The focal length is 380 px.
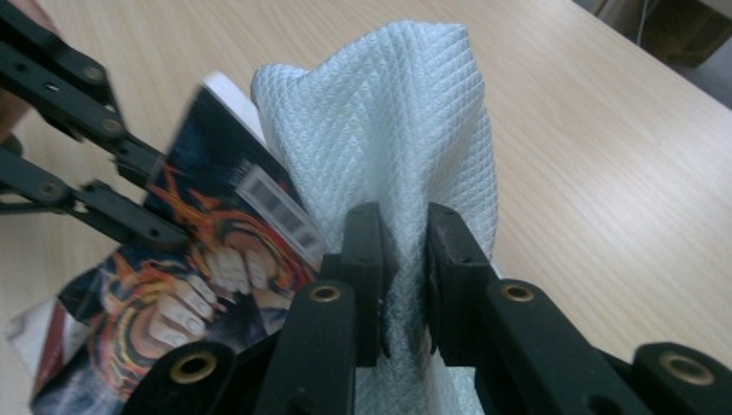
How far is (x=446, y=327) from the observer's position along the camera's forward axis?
0.074 m

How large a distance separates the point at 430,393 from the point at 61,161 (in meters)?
0.280

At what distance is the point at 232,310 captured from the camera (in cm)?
16.6

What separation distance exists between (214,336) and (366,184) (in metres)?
0.116

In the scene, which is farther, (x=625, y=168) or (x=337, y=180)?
(x=625, y=168)

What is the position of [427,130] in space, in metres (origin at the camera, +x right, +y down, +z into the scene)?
(0.015, -0.018, 0.088)

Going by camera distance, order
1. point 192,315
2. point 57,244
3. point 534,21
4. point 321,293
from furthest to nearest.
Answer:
point 534,21, point 57,244, point 192,315, point 321,293

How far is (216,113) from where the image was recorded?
11.2cm

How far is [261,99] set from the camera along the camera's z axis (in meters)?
0.100

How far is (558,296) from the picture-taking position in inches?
9.21

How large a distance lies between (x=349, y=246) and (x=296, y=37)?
0.317 m

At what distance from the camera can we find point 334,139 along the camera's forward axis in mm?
99

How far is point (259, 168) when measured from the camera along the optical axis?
102 millimetres

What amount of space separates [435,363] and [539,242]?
7.69 inches

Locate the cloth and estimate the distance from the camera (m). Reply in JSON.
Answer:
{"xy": [389, 121], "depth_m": 0.093}

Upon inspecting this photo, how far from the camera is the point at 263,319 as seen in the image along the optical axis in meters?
0.163

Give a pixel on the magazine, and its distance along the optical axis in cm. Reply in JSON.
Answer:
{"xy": [216, 251], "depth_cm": 15.3}

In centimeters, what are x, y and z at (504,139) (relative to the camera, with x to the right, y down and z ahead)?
(11.3, -5.5, 30.3)

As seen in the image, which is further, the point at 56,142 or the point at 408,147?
the point at 56,142
